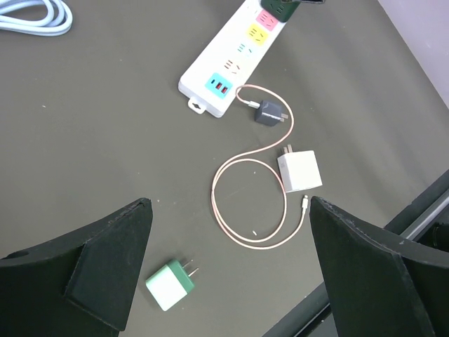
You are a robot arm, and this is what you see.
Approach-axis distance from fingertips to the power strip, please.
Roughly 12.4 in

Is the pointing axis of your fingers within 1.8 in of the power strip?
No

